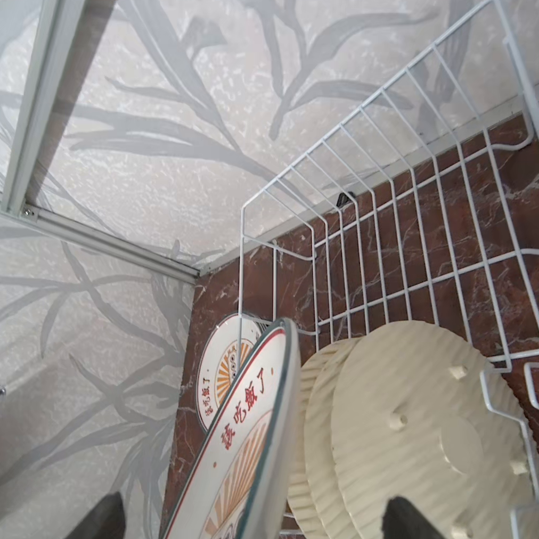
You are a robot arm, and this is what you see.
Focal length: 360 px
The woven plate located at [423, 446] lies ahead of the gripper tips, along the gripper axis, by 105 millimeters.
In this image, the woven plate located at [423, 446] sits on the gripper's right.
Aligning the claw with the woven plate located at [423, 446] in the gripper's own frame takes 109 millimeters to the right and 88 millimeters down.
